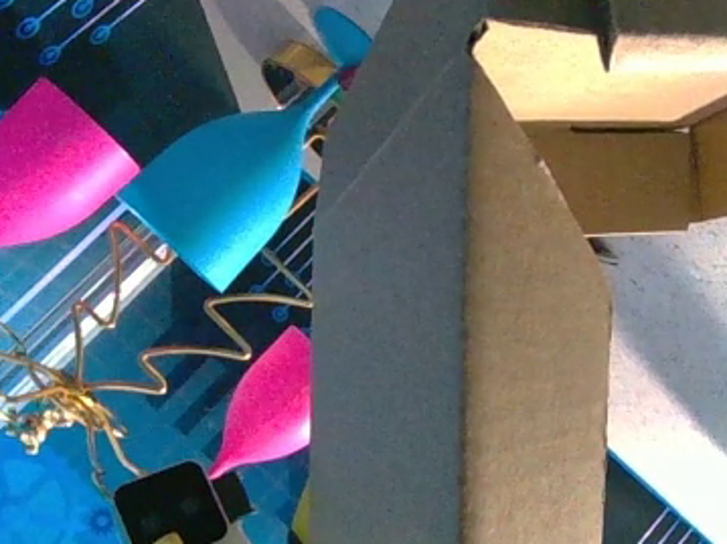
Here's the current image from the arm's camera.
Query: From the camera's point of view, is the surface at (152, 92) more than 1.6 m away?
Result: nope
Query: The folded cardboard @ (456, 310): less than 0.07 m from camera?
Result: nope
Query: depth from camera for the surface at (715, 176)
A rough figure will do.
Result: 0.28 m
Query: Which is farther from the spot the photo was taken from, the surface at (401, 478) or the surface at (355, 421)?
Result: the surface at (355, 421)
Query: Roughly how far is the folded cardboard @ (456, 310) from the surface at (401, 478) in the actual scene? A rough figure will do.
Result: 0.03 m
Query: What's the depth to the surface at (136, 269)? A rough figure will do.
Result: 0.92 m
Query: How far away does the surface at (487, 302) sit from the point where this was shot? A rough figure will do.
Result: 0.09 m
